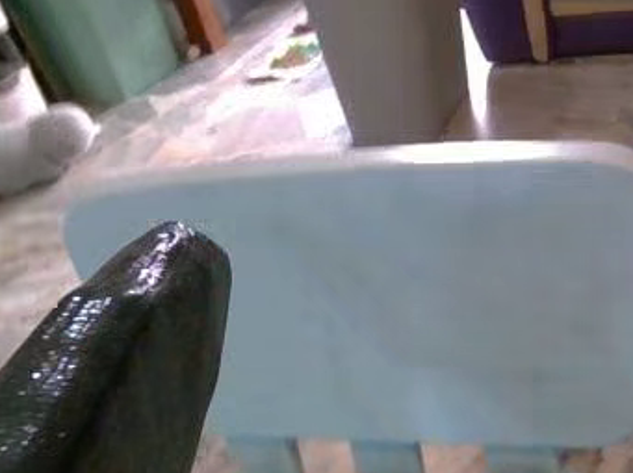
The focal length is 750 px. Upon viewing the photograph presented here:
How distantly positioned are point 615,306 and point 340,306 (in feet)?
0.53

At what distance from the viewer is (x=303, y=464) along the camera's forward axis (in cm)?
56.6

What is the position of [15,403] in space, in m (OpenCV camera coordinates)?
(-0.024, 0.014, 0.067)

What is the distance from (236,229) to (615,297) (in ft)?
0.73

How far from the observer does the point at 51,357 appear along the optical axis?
71 millimetres

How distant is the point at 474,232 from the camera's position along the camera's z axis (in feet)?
1.36

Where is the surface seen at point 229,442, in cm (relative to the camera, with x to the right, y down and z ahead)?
(-6.0, 14.7, 55.8)

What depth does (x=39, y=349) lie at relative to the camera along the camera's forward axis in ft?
0.24

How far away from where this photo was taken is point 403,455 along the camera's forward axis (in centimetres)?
51.1

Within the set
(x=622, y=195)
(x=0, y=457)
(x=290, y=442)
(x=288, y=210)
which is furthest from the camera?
(x=290, y=442)

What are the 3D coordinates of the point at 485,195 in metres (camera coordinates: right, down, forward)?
(0.092, -0.022, 0.405)

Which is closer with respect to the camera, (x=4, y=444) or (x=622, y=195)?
(x=4, y=444)

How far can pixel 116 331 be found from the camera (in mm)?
75

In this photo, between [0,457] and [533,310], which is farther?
[533,310]

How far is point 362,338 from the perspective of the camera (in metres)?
0.47

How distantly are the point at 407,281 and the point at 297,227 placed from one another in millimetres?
72

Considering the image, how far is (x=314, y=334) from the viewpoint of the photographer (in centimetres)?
48.2

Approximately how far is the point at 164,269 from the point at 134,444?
0.02 metres

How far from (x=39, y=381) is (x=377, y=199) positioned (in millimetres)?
362

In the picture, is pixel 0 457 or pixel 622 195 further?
pixel 622 195

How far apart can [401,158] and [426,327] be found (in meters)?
0.10

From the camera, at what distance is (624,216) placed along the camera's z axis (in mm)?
377

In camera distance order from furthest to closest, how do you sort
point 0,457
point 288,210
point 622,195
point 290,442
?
point 290,442
point 288,210
point 622,195
point 0,457
